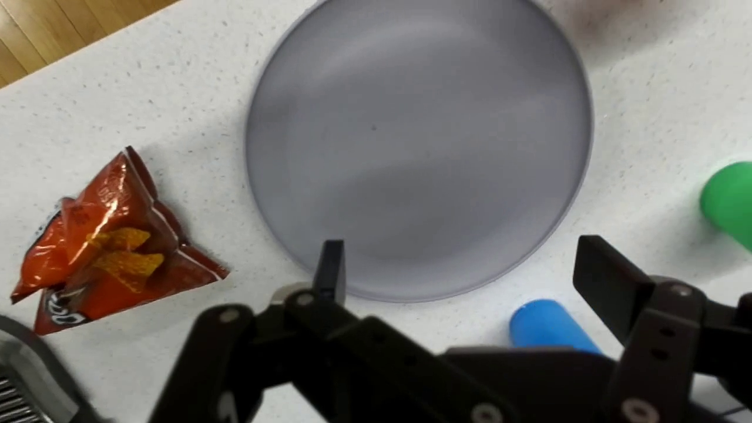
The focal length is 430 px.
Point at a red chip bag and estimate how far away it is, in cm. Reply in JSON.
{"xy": [110, 260], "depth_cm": 30.4}
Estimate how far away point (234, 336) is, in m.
0.096
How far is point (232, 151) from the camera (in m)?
0.328
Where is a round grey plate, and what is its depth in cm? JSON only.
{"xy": [419, 136], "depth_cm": 33.0}
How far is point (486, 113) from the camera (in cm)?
32.6
